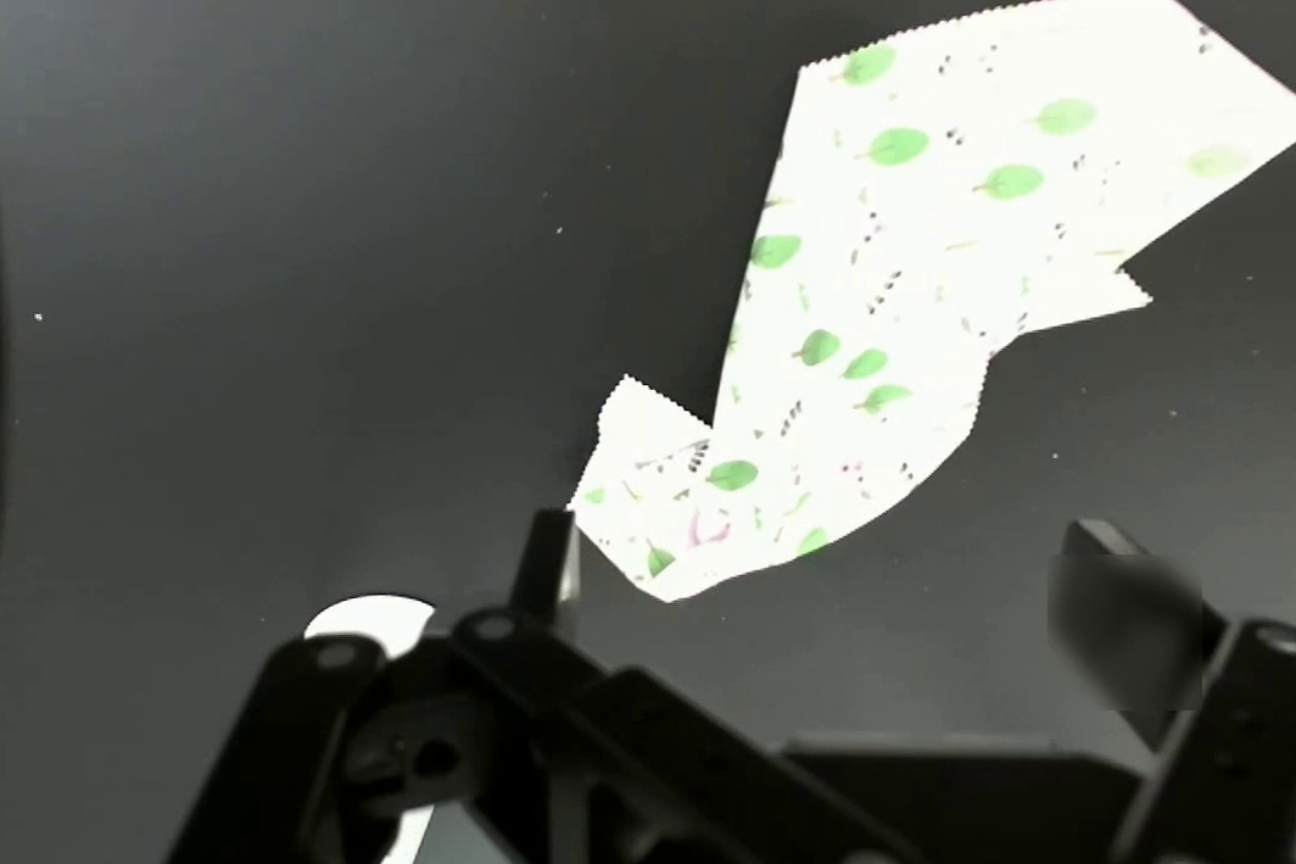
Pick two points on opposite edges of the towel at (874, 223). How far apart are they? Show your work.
Physical span: about 11.0 cm
Endpoints: (788, 115), (987, 364)
Span in pixels = sqrt((987 - 788)^2 + (364 - 115)^2) = 319 px
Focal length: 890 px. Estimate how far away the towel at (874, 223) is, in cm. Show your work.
Distance = focal length * physical span / span in pixels = 890 * 11.0 / 319 = 30.7 cm
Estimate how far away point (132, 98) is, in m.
0.29
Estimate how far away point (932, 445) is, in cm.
34.5
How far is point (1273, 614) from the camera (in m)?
0.41
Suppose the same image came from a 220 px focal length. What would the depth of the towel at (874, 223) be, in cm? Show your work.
Distance = focal length * physical span / span in pixels = 220 * 11.0 / 319 = 7.6 cm
